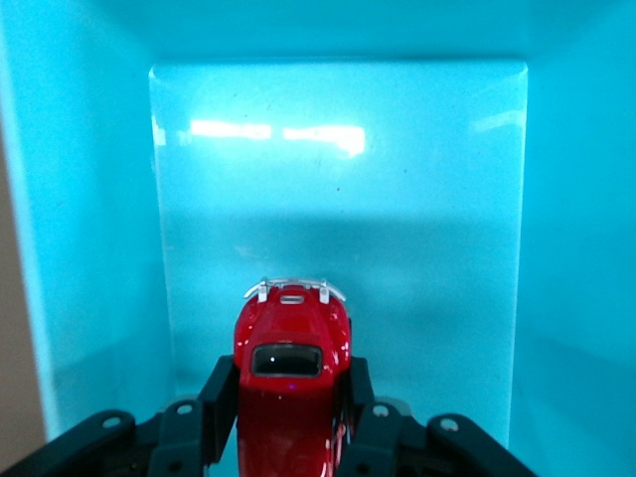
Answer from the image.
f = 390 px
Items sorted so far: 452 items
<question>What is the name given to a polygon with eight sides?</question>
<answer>An octagon</answer>
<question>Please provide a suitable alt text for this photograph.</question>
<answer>A black gripper holds a shiny red toy car over a bright blue container.</answer>
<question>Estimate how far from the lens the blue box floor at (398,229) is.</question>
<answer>23.5 cm.</answer>
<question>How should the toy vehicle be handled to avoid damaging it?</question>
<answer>Grip it gently by the sides of its body and avoid pressing on the silver bumper.</answer>
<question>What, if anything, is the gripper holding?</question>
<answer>A red toy car</answer>
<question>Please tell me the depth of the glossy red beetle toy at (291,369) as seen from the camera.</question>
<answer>12.2 cm.</answer>
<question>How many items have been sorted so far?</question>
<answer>452 items</answer>
